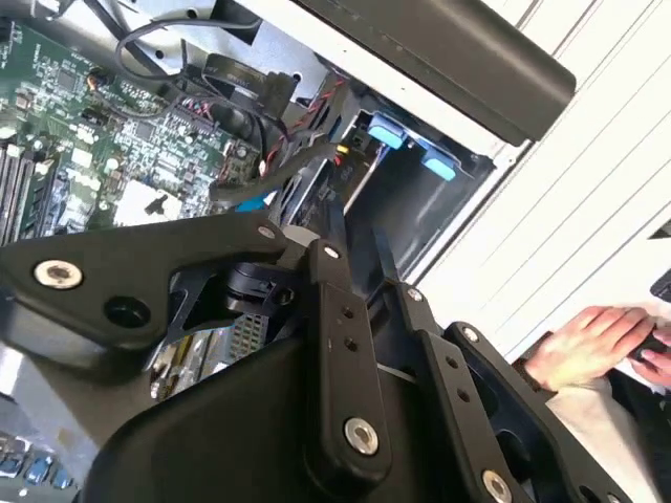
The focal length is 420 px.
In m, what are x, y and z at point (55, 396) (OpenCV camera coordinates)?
(-0.041, 0.022, 0.061)

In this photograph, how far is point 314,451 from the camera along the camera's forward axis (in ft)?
0.207

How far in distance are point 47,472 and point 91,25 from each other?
1.191 ft

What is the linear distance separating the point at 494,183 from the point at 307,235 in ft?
0.362

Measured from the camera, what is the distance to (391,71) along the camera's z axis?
166 mm

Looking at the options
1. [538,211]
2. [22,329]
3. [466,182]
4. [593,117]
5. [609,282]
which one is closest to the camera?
[22,329]

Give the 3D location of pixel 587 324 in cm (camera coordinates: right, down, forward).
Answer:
(37.6, 11.1, 61.0)

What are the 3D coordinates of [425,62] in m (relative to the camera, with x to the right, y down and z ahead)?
(0.036, -0.075, 0.164)

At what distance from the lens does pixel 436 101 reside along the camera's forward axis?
173 millimetres

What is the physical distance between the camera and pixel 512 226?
15.92 inches

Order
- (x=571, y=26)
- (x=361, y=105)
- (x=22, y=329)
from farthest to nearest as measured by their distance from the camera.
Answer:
1. (x=571, y=26)
2. (x=361, y=105)
3. (x=22, y=329)

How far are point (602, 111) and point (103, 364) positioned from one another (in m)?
0.408

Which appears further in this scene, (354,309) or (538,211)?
(538,211)

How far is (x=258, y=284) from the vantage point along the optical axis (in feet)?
0.353

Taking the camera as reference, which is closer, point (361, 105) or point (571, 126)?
point (361, 105)

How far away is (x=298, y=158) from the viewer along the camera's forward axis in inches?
7.33

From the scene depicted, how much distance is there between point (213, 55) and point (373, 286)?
9.1 cm

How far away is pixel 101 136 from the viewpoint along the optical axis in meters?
0.319

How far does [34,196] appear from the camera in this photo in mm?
323

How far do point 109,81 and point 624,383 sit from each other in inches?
35.60

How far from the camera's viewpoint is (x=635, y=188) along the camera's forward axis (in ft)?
1.269

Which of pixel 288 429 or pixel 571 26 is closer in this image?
pixel 288 429

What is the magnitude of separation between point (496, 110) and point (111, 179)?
0.977ft
